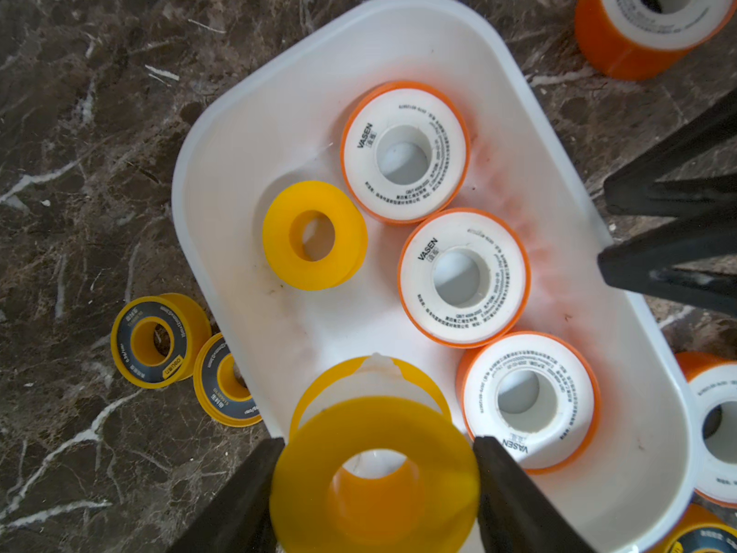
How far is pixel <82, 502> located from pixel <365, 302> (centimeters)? 24.0 centimetres
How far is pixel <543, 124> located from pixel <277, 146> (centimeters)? 13.6 centimetres
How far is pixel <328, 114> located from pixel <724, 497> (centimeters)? 28.7 centimetres
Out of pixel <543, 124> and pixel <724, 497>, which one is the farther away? pixel <724, 497>
